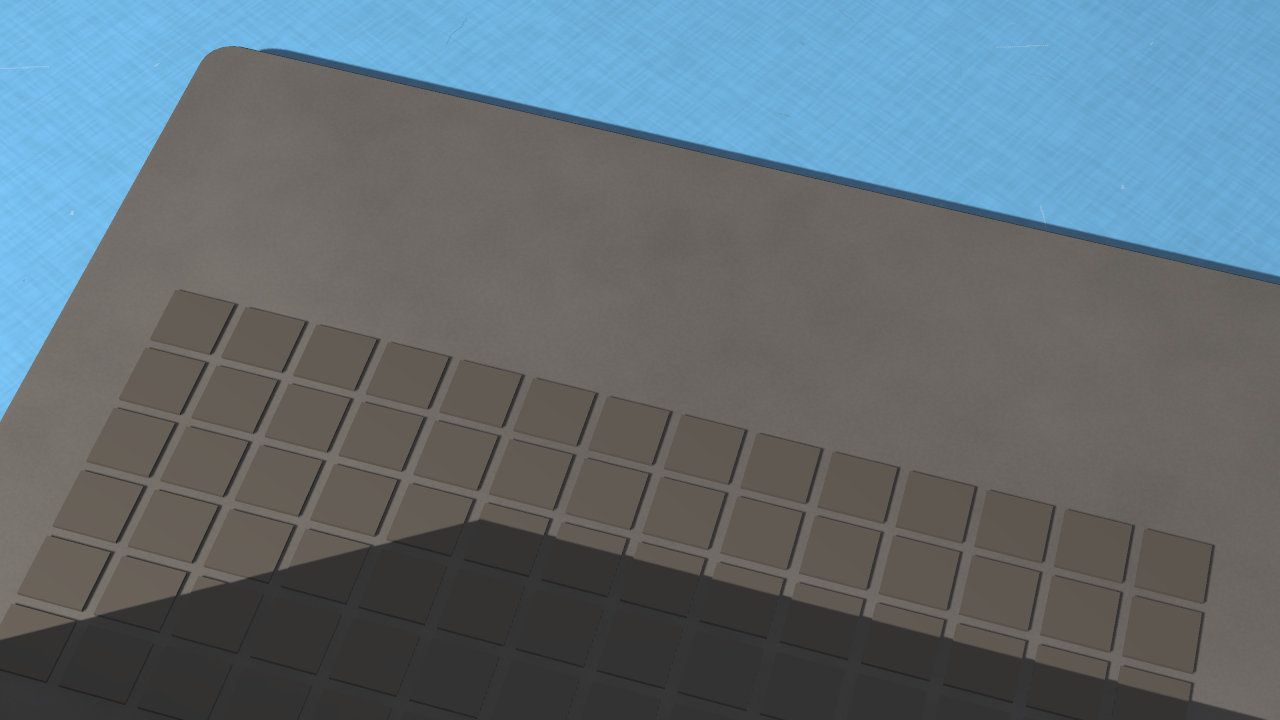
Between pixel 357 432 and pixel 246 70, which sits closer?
pixel 357 432

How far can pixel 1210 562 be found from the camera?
51.5cm

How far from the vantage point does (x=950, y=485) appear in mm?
525

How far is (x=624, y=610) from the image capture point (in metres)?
0.504

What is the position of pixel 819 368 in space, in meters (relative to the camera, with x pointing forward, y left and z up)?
(0.545, -0.045, -0.002)

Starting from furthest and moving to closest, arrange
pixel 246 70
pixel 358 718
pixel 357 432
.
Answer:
pixel 246 70
pixel 357 432
pixel 358 718

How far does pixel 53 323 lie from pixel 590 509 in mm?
153

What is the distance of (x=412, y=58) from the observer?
62.1cm

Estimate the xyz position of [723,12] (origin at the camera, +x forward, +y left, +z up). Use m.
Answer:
(0.635, -0.024, 0.101)

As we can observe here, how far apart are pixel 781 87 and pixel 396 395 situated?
15.5cm

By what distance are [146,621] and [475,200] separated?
0.145m

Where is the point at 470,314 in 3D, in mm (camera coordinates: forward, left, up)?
(553, 43, 12)

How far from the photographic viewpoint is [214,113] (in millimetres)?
591

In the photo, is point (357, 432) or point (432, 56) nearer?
point (357, 432)

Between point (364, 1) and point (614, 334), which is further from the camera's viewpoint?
point (364, 1)

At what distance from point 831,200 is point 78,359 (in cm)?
19.8

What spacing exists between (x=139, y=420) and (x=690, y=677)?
14.9 cm

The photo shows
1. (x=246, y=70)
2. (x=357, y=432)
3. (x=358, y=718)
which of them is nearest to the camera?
(x=358, y=718)

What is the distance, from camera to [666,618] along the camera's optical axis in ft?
1.649

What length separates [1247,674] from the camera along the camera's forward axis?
1.632 ft

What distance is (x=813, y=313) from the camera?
1.823 ft

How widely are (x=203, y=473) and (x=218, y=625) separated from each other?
42 millimetres

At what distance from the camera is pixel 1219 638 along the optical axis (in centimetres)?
50.3
